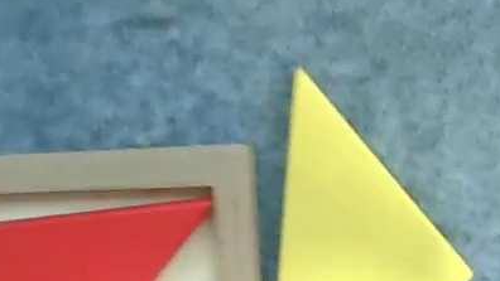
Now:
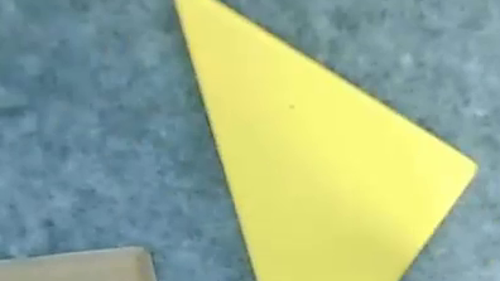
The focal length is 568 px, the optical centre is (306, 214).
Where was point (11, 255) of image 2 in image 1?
[136, 144]
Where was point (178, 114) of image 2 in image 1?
[295, 36]
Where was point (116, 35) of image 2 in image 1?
out of view
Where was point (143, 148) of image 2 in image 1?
[261, 62]
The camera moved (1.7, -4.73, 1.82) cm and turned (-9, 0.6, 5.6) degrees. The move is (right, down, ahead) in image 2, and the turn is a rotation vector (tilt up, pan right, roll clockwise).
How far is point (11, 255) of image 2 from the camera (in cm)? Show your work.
Match in image 1: (136, 144)
Lens distortion: small
With the camera's turn undone = (136, 144) rotated by (9, -0.6, -5.6) degrees = (114, 69)
Shift in y = 69 - 255 = -186 px
Pixels from centre = 69 - 214 = -145 px
Depth = (focal length * move down - pixels from centre * move ahead) / shift = (568 * (-4.73) - (-145) * 1.82) / (-186) = (-2686.64 - (-263.9)) / (-186) = -2422.74 / (-186) = 13.0 cm
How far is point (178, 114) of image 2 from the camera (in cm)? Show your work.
Match in image 1: (295, 36)
Lens distortion: small
With the camera's turn undone = (295, 36) rotated by (9, -0.6, -5.6) degrees = (265, -65)
Shift in y = -65 - 114 = -179 px
Pixels from centre = -65 - 214 = -279 px
Depth = (focal length * move down - pixels from centre * move ahead) / shift = (568 * (-4.73) - (-279) * 1.82) / (-179) = (-2686.64 - (-507.78)) / (-179) = -2178.86 / (-179) = 12.2 cm
